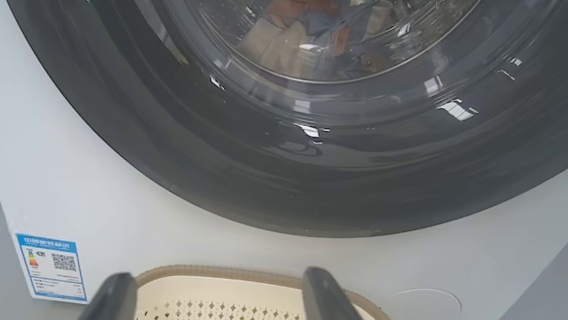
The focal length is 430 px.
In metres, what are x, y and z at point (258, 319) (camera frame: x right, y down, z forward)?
(-0.028, 0.179, 0.469)

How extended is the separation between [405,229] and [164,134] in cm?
21.4

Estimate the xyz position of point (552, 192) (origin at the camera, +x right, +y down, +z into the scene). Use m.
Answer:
(0.240, 0.030, 0.415)

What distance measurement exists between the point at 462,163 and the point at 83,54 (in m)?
0.293

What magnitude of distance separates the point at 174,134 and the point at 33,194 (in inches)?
6.91

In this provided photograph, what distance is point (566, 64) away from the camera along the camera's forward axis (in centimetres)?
32.0

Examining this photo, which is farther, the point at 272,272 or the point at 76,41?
the point at 272,272

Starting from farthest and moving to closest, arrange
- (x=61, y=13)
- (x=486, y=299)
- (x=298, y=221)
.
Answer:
(x=486, y=299) > (x=298, y=221) > (x=61, y=13)

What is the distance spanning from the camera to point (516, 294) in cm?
49.6

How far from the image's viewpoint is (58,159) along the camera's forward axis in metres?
0.373

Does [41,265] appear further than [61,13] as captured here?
Yes

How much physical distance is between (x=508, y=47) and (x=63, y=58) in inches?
12.64

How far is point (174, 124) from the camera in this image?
0.336m

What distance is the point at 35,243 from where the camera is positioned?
0.432m

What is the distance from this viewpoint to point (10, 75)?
32.7 centimetres

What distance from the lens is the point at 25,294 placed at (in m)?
0.505

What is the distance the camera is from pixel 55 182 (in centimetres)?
38.8

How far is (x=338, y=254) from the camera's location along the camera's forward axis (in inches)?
17.76

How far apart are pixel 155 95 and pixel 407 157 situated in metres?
0.203

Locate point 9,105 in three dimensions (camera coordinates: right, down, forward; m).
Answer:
(-0.229, -0.046, 0.342)

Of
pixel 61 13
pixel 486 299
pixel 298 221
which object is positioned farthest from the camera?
pixel 486 299

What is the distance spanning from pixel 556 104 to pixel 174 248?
0.348m
